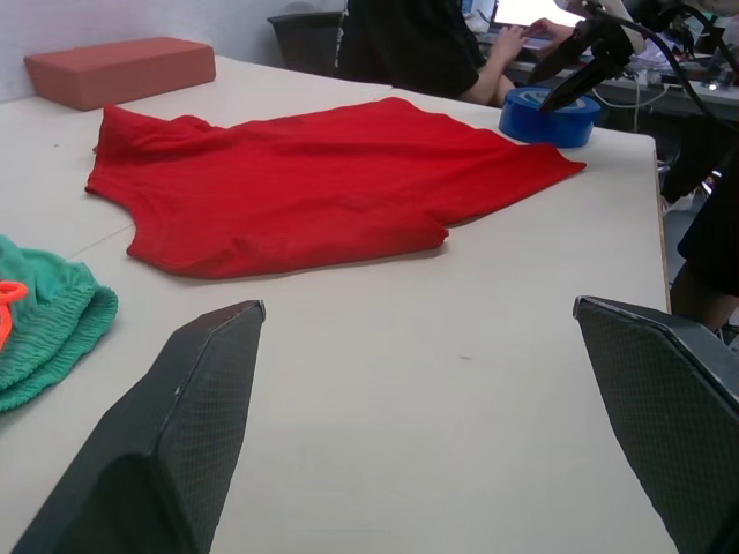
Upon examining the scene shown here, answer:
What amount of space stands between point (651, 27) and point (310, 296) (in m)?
0.453

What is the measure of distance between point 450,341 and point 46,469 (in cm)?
21.4

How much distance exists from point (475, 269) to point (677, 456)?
0.277m

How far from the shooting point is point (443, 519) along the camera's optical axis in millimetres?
190

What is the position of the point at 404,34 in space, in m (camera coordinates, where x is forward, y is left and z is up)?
(0.925, -0.080, 0.493)

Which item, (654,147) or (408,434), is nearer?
(408,434)

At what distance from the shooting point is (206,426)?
0.068 m

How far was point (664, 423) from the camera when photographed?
0.228 ft

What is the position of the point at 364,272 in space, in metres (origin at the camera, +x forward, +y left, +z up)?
(0.329, 0.001, 0.001)

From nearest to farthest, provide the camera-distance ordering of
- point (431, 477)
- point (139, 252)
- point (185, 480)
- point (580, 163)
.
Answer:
point (185, 480) < point (431, 477) < point (139, 252) < point (580, 163)

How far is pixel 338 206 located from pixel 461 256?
114mm

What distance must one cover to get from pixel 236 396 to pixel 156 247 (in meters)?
0.289

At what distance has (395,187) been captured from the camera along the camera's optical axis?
0.429 meters

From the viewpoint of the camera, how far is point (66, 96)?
1.998ft

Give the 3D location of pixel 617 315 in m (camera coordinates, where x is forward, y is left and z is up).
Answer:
(0.082, -0.046, -0.008)

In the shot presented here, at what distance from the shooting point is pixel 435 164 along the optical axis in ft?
1.584

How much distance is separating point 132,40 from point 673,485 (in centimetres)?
88.9

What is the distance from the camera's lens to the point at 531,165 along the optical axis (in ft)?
1.616

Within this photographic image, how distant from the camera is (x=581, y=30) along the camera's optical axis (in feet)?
1.522

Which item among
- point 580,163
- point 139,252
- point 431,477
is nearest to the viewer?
point 431,477

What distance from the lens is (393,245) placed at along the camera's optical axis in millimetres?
344

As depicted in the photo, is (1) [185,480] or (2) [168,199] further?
(2) [168,199]

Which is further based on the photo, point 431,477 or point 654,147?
point 654,147
